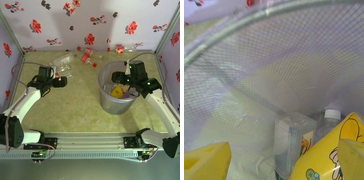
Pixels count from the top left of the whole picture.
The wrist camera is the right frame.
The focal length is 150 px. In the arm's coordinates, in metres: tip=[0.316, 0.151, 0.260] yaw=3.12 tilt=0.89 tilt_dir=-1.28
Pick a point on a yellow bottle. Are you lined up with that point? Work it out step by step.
Yellow bottle: pixel (329, 157)
Going straight down, the gripper lands at: (315, 148)
Error right in the picture ≈ 0.017 m
Error up in the picture ≈ -0.011 m
Picture right, in the arm's axes = (cos(yaw), sin(yaw)) = (cos(3.12), sin(3.12)) = (-1.000, 0.022)
Picture up, in the arm's axes = (-sin(yaw), cos(yaw)) = (-0.022, -1.000)
Move = error right × picture right + error up × picture up = 0.017 × (-1.000, 0.022) + (-0.011) × (-0.022, -1.000) = (-0.017, 0.011) m
Goal = tip + move = (0.316, 0.151) + (-0.017, 0.011) = (0.299, 0.162) m
Distance to move = √((-0.017)² + 0.011²) = 0.02025 m
Lined up (within 0.02 m)? 0.02025 ≥ 0.02, so no
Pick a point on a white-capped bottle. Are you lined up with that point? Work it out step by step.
White-capped bottle: pixel (331, 116)
Going straight down, the gripper lands at: (315, 148)
Error right in the picture ≈ 0.023 m
Error up in the picture ≈ 0.059 m
Picture right, in the arm's axes = (cos(yaw), sin(yaw)) = (cos(3.12), sin(3.12)) = (-1.000, 0.022)
Picture up, in the arm's axes = (-sin(yaw), cos(yaw)) = (-0.022, -1.000)
Move = error right × picture right + error up × picture up = 0.023 × (-1.000, 0.022) + 0.059 × (-0.022, -1.000) = (-0.024, -0.058) m
Goal = tip + move = (0.316, 0.151) + (-0.024, -0.058) = (0.292, 0.093) m
Distance to move = √((-0.024)² + (-0.058)²) = 0.063 m
Lined up (within 0.02 m)? 0.063 ≥ 0.02, so no
